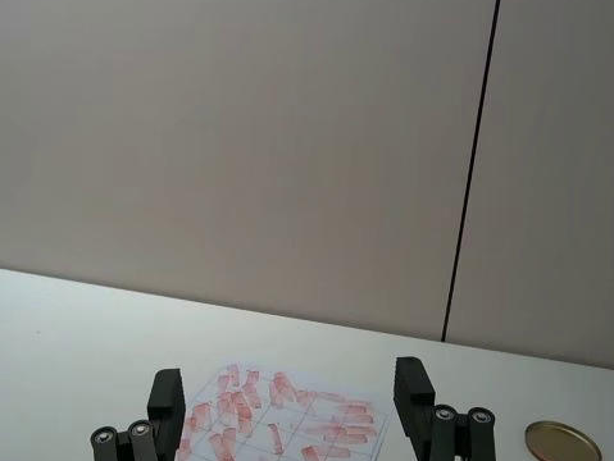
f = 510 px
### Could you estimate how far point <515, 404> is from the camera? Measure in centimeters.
56 cm

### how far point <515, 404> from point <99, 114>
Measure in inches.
25 in

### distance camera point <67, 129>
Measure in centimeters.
69 cm

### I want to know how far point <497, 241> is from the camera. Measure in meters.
0.61 m

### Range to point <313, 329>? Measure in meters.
0.68 m

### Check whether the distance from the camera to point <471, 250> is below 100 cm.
yes

